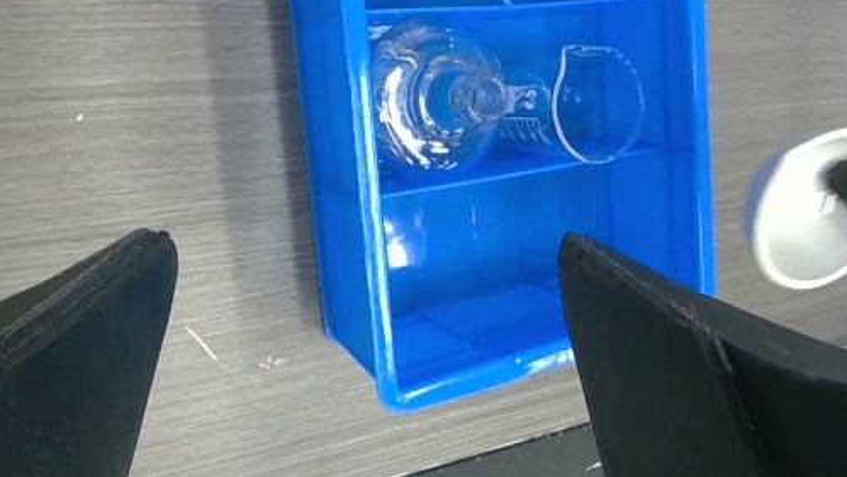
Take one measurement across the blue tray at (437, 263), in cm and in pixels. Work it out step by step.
True size ≈ 20.6 cm
Opposite edges: (299, 82), (704, 64)
Size in the image = √((704 − 299)² + (82 − 64)²) = 405 px
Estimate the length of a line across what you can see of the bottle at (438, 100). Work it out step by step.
True size ≈ 6.7 cm
Opposite edges: (438, 26), (438, 168)
Size in the image = 168 − 26 = 142 px
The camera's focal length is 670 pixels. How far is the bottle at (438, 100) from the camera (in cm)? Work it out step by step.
Distance from the camera = focal length × true size ÷ size in the image = 670 × 6.7 ÷ 142 = 31.6 cm
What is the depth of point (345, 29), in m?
0.265
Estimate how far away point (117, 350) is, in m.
0.115
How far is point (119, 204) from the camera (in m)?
0.315
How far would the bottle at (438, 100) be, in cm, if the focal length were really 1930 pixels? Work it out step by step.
Distance from the camera = focal length × true size ÷ size in the image = 1930 × 6.7 ÷ 142 = 91.1 cm
